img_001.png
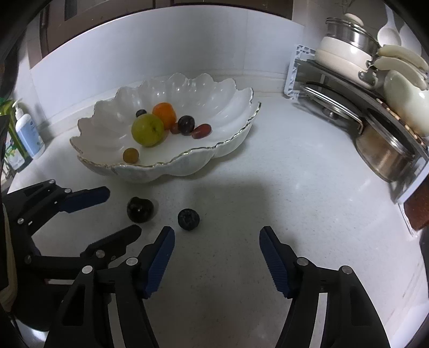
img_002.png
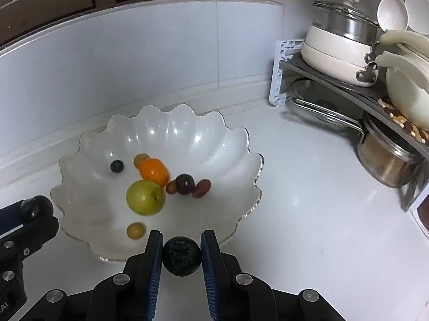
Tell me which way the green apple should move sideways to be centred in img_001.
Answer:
right
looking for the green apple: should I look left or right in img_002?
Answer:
left
